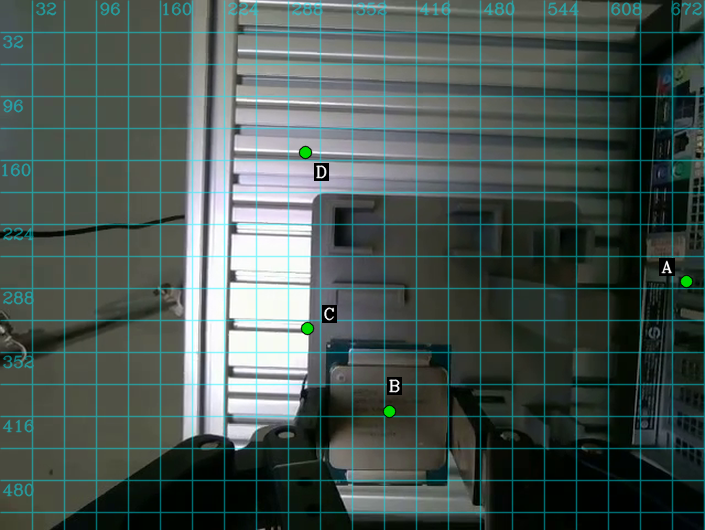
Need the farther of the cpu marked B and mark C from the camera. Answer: Between the cpu marked B and mark C, the more distant from the lens is mark C.
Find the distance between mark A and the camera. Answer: Measured from the camera, mark A is 32.4cm away.
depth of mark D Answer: From where the picture was taken, mark D is about 35.5cm away.
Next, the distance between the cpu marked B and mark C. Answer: The Euclidean distance from the cpu marked B to mark C measures 21.3cm.
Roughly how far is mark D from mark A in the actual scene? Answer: distance from mark D to mark A is roughly 30.9cm
